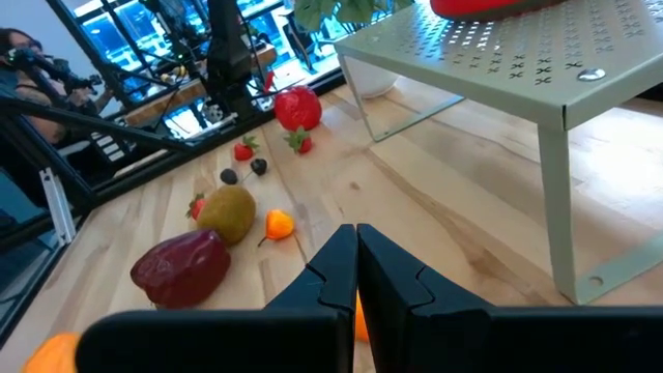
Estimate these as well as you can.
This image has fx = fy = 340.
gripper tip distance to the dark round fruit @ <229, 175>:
17.2 inches.
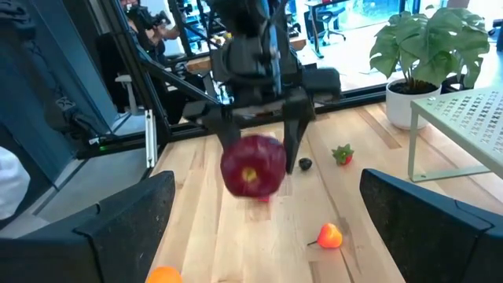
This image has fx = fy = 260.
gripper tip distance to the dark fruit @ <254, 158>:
4.8 inches.
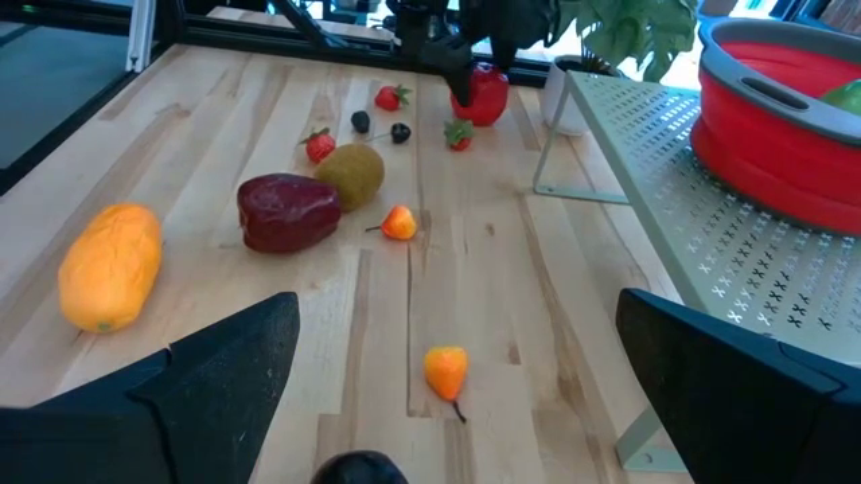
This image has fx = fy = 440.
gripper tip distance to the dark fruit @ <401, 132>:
17.6 inches.
